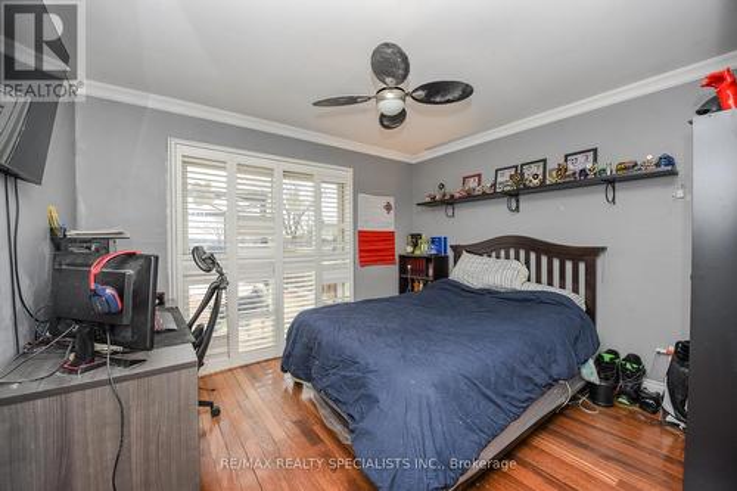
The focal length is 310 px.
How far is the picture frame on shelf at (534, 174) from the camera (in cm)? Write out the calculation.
Edge pixels: (532, 160), (532, 186)
Actual size ~ 26.2 cm
Size in the image = 186 - 160 = 26 px
Depth = focal length * actual size / size in the image = 310 * 26.2 / 26 = 312.4 cm
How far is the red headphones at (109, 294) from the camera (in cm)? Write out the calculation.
Edge pixels: (117, 250), (99, 312)
Actual size ~ 24.9 cm
Size in the image = sqrt((117 - 99)**2 + (312 - 250)**2) = 65 px
Depth = focal length * actual size / size in the image = 310 * 24.9 / 65 = 118.8 cm
